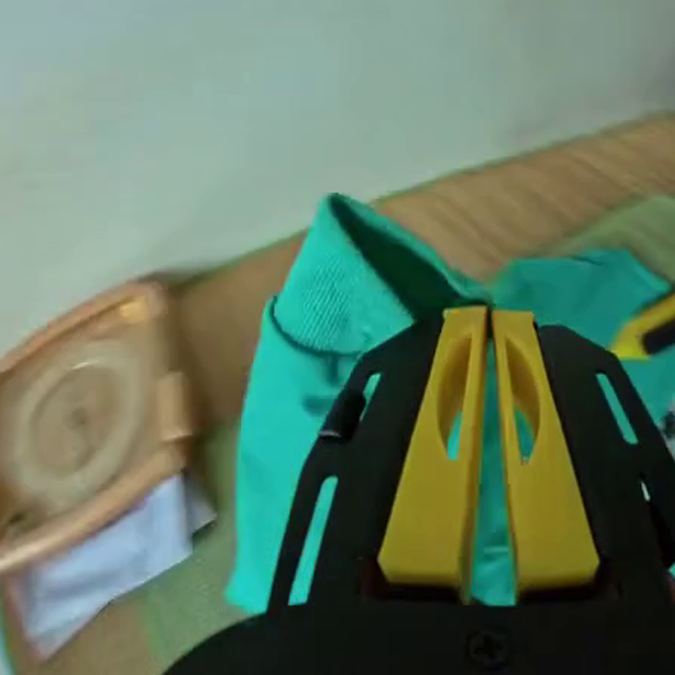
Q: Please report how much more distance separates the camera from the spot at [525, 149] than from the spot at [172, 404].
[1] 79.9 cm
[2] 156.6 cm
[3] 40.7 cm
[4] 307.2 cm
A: 3
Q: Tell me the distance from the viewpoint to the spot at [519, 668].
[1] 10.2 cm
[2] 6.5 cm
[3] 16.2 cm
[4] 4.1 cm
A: 4
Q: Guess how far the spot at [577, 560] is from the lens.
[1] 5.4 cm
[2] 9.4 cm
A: 1
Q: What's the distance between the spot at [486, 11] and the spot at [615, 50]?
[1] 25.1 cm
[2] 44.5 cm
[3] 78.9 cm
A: 2
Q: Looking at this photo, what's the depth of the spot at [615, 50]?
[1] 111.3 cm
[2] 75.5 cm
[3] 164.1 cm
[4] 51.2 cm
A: 2
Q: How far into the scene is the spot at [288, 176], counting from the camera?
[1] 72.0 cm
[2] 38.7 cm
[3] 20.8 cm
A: 1
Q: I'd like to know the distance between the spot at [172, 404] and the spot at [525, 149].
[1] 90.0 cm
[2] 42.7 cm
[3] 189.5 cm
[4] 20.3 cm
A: 1
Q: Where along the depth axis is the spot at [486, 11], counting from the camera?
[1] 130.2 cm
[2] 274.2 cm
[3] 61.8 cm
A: 3
